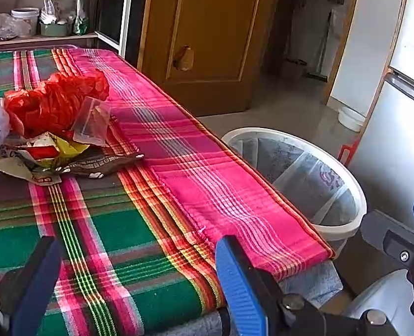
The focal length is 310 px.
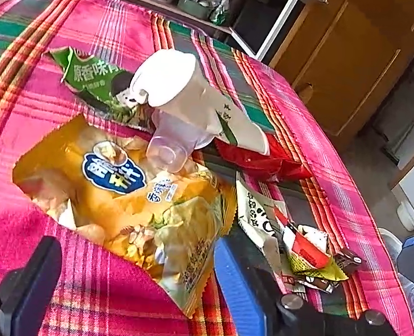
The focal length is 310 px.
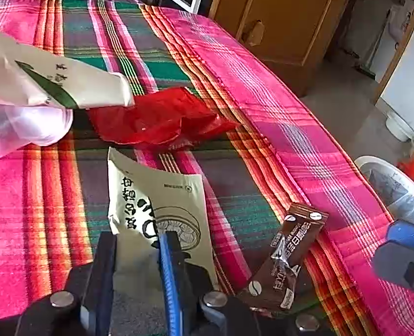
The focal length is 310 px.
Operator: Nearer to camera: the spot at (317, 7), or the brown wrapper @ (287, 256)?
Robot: the brown wrapper @ (287, 256)
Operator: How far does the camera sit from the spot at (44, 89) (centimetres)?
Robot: around 12.5 cm
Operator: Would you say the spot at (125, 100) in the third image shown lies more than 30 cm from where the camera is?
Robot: no
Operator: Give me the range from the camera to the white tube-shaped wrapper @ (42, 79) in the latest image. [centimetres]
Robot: around 12.6 cm
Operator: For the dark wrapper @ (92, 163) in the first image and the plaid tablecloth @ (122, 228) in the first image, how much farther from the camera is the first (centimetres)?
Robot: around 3.9 cm
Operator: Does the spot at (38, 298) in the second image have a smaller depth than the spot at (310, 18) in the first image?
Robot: yes
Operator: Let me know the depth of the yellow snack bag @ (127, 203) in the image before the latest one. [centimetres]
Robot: around 14.3 cm
